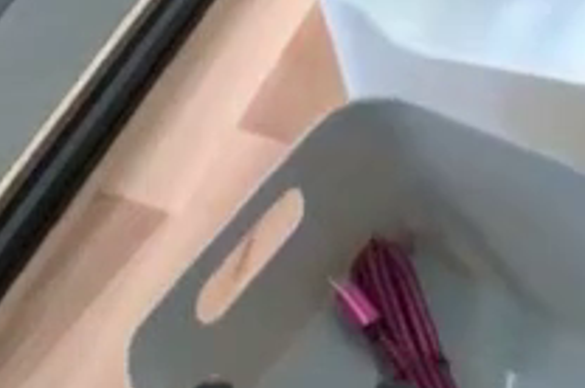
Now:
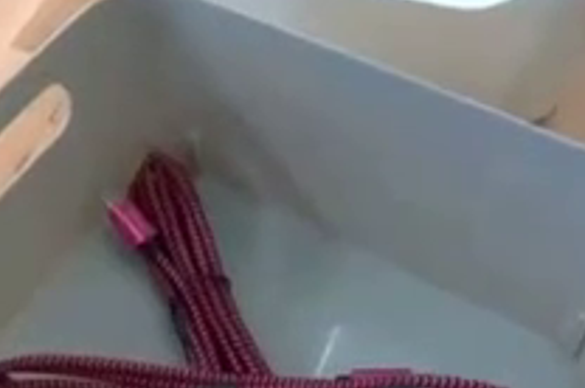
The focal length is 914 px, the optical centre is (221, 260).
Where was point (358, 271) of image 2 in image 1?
[573, 355]
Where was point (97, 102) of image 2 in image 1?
[325, 198]
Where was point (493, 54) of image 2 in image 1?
out of view
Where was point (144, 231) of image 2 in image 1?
[369, 313]
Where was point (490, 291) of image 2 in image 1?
out of view
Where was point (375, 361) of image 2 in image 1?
out of view
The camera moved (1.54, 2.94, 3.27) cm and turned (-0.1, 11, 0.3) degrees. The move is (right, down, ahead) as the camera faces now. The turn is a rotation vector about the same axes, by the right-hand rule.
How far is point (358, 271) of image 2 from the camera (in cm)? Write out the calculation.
Same point in image 1: (573, 355)
Lens distortion: small
Without the rotation = (573, 355) rotated by (0.1, -11, -0.3) degrees = (384, 347)
Disparity in y = 347 − 271 = 76 px
Pixels from centre = 347 − 260 = 87 px
Depth = (focal length × move down − pixels from centre × move ahead) / disparity = (914 × 2.94 − 87 × 3.27) / 76 = (2687.16 − 284.49) / 76 = 2402.67 / 76 = 31.6 cm
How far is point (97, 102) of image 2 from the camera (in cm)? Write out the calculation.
Same point in image 1: (325, 198)
Lens distortion: small
Without the rotation = (325, 198) rotated by (0.1, -11, -0.3) degrees = (149, 197)
Disparity in y = 197 − 102 = 95 px
Pixels from centre = 197 − 260 = -63 px
Depth = (focal length × move down − pixels from centre × move ahead) / disparity = (914 × 2.94 − (-63) × 3.27) / 95 = (2687.16 − (-206.01)) / 95 = 2893.17 / 95 = 30.5 cm
